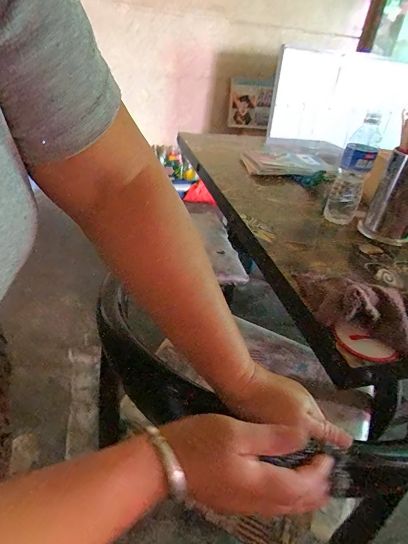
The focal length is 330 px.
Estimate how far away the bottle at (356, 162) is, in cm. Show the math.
Edges: (375, 112), (334, 224)
Real size ≈ 26.1 cm
Size in the image = √((375 - 334)² + (224 - 112)²) = 119 px
Depth = focal length × real size / size in the image = 330 × 26.1 / 119 = 72.4 cm
